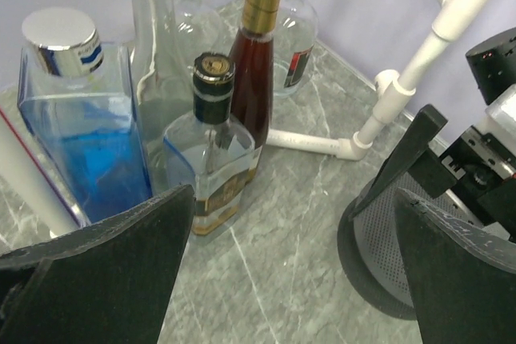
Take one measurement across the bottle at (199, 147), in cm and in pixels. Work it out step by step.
Physical size: about 7.9 cm
Edge pixels: (164, 152), (253, 142)
Apparent size = sqrt((253 - 164)^2 + (152 - 142)^2) = 90 px
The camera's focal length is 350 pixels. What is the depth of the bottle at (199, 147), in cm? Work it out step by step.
Depth = focal length * physical size / apparent size = 350 * 7.9 / 90 = 30.7 cm
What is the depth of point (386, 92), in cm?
46.1
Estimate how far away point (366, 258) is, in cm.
42.3
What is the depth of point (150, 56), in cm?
30.1
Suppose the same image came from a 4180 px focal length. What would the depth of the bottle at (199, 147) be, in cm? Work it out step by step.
Depth = focal length * physical size / apparent size = 4180 * 7.9 / 90 = 366.9 cm
